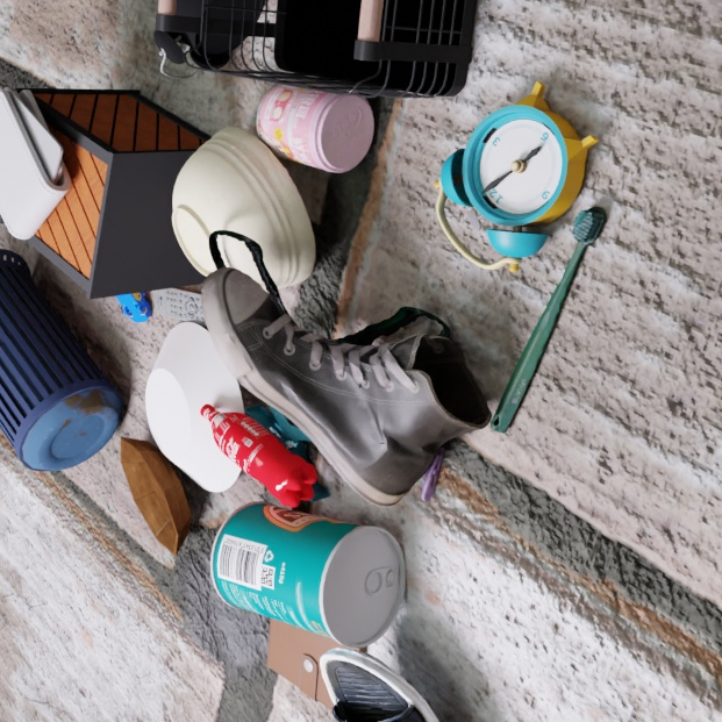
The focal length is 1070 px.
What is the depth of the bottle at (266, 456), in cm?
96.6
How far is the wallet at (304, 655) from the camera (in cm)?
100.6
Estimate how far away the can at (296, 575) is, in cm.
93.1
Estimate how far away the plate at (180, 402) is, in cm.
106.7
